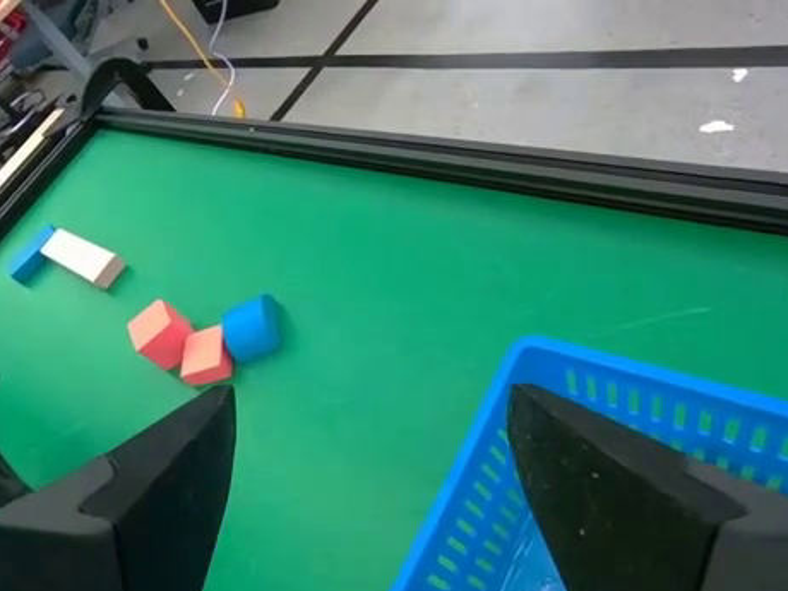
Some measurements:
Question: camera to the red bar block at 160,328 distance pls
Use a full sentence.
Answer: The depth at the red bar block at 160,328 is 13.8 inches.

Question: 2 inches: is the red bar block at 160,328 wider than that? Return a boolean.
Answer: False

